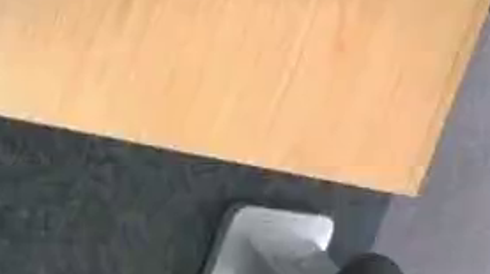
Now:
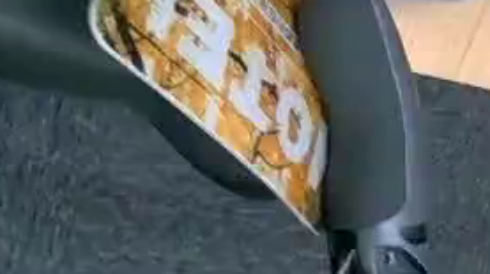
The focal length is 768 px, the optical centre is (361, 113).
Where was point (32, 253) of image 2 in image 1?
out of view
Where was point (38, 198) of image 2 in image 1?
out of view
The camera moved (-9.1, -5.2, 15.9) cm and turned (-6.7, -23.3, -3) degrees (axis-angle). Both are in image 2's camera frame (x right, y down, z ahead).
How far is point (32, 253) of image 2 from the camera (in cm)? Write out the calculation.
Same point in image 1: out of view, so can't triangulate
Estimated depth: about 108.3 cm
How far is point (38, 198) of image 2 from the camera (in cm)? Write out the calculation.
Same point in image 1: out of view, so can't triangulate
Estimated depth: about 105.0 cm
